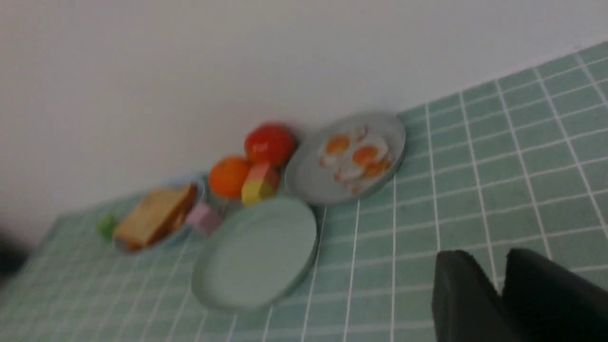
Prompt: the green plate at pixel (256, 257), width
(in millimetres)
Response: I'd put it at 183 millimetres.

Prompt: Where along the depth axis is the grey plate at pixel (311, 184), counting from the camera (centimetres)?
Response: I'd estimate 61.6 centimetres.

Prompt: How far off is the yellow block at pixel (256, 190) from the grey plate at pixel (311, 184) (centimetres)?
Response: Looks like 7.9 centimetres.

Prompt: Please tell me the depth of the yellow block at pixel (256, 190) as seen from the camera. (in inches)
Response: 24.3 inches.

